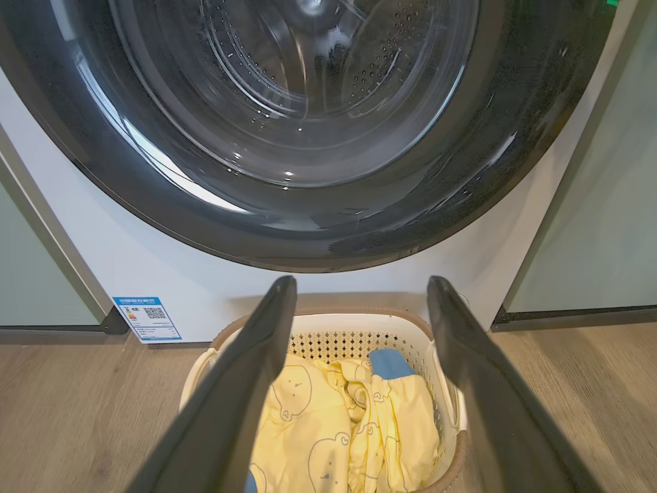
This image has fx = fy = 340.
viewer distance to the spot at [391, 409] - 17.0 inches
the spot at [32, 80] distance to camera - 11.1 inches
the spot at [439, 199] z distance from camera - 13.2 inches
